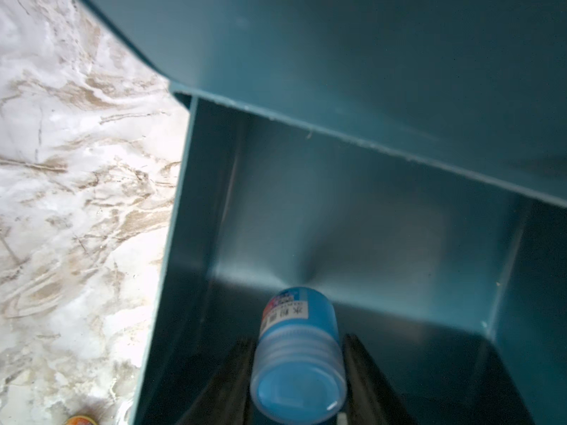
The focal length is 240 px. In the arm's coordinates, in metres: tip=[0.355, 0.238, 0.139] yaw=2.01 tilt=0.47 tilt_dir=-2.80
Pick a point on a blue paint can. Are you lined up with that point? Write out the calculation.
Blue paint can: at (298, 383)
Going straight down, the gripper lands at: (301, 347)
Gap right in the picture ≈ -0.002 m
Gap up in the picture ≈ 0.001 m
Picture right, in the arm's axes = (cos(yaw), sin(yaw)) = (cos(2.01), sin(2.01)) = (-0.425, 0.905)
Picture up, in the arm's axes = (-sin(yaw), cos(yaw)) = (-0.905, -0.425)
Move = gap right × picture right + gap up × picture up = -0.002 × (-0.425, 0.905) + 0.001 × (-0.905, -0.425) = (0.000, -0.002) m
Target = tip + move = (0.355, 0.238) + (0.000, -0.002) = (0.355, 0.236) m
Length of the move = √(0.000² + (-0.002)²) = 0.002 m
Lined up (within 0.02 m)? 0.002 < 0.02, so yes
